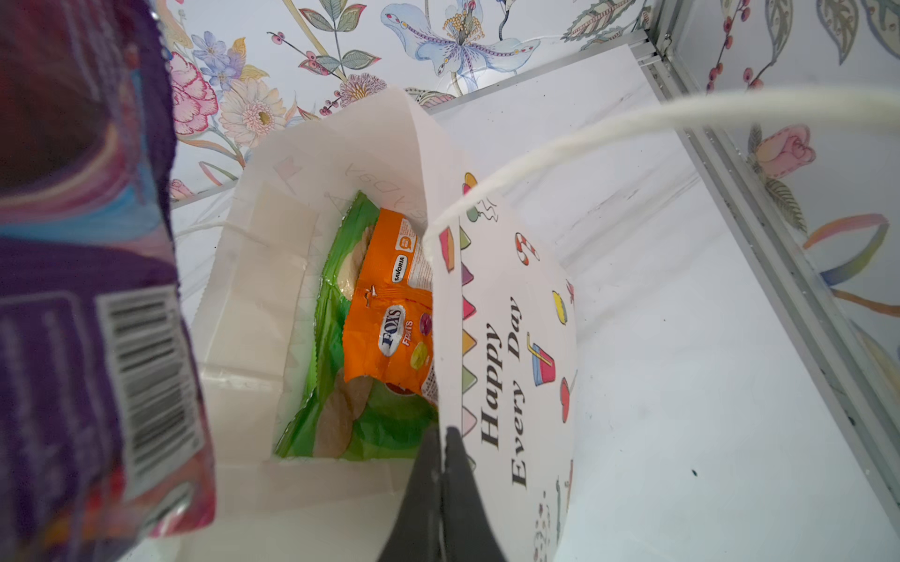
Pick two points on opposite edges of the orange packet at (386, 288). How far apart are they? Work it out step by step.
Physical span ≈ 12.8 cm
Edge pixels: (383, 209), (390, 384)
Span in the image = √((390 - 383)² + (384 - 209)²) = 175 px
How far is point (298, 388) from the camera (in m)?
0.19
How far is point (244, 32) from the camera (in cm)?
43.4
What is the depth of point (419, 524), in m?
0.06
